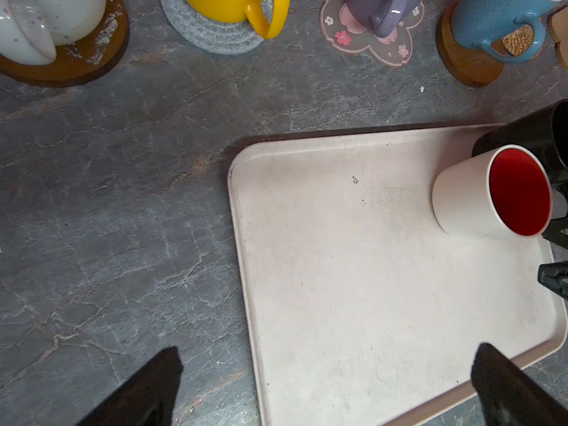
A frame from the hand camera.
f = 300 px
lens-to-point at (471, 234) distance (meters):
0.289
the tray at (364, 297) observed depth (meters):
0.293
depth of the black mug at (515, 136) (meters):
0.285
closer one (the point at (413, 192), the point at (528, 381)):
point at (528, 381)
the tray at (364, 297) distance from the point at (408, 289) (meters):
0.052
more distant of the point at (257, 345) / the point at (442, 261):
point at (442, 261)
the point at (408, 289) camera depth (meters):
0.304
